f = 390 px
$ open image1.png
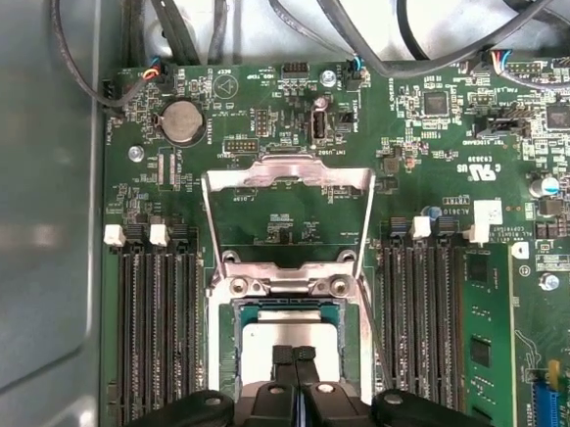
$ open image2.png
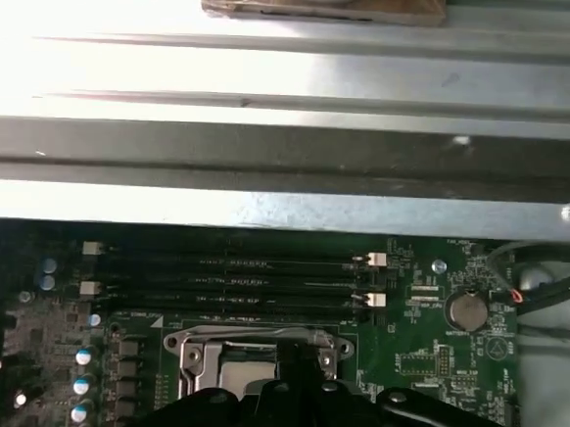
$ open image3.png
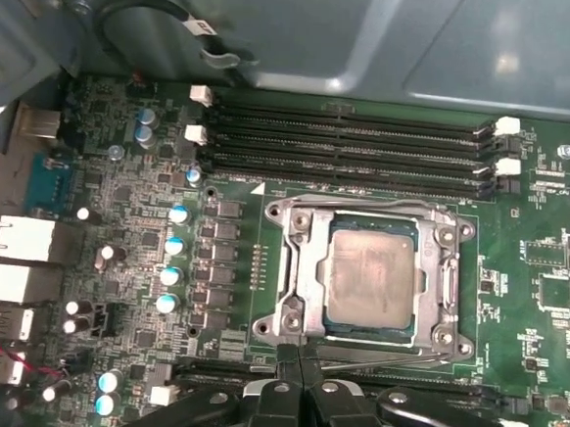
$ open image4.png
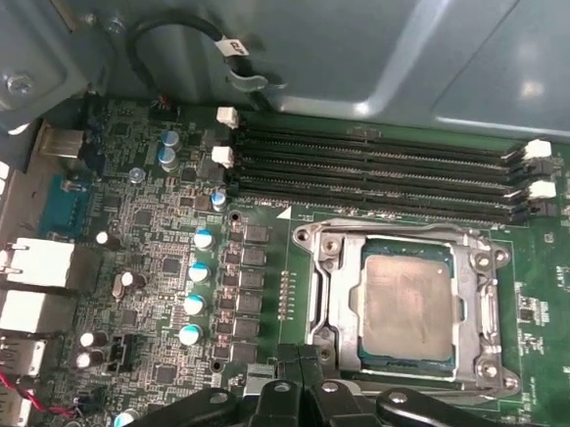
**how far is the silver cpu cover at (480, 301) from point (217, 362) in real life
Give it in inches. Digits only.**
4.7

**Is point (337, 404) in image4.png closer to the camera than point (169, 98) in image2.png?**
yes

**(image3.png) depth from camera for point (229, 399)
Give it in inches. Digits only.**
4.0

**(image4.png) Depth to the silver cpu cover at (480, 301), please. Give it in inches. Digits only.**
6.9

